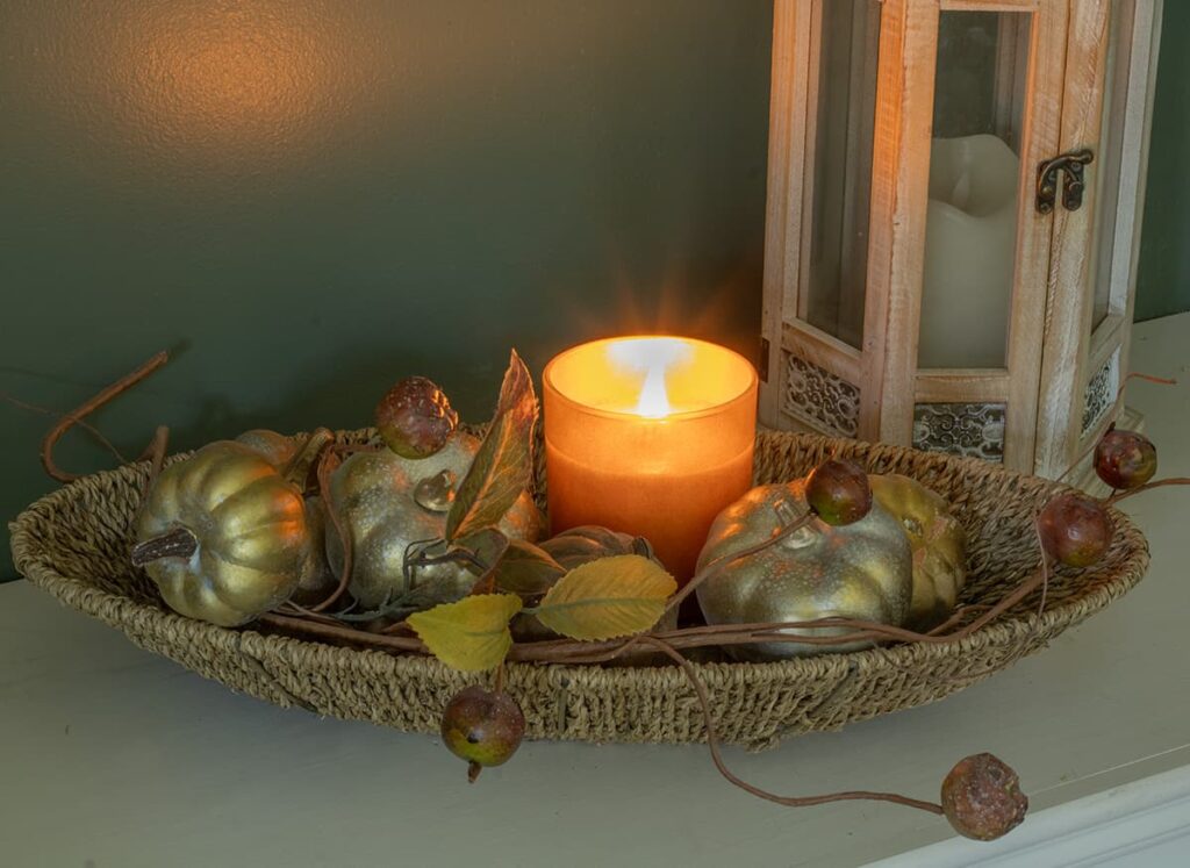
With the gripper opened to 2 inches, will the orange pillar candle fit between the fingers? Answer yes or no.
No.

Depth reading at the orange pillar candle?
36.7 inches or so.

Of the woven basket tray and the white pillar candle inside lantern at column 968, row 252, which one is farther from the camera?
The white pillar candle inside lantern.

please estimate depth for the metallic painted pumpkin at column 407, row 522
Roughly 35.4 inches from the viewpoint.

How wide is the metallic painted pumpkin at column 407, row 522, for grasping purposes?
About 3.1 inches across.

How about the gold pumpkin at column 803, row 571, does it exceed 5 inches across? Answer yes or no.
No.

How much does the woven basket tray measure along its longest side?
Approximately 16.0 inches.

